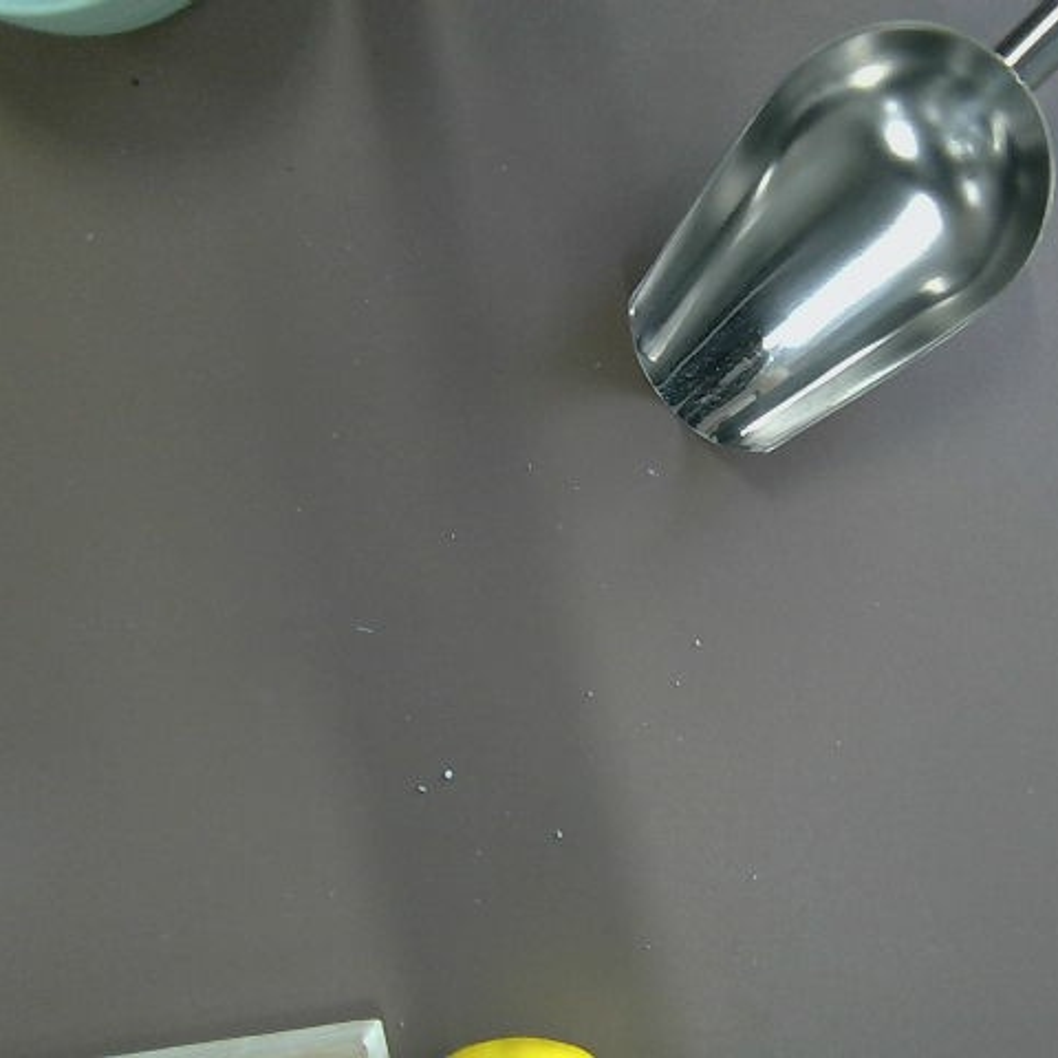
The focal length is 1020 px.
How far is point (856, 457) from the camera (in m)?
0.36
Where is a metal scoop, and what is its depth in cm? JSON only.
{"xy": [843, 243], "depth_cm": 33.1}
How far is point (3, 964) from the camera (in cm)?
37.8
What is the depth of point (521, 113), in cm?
36.1
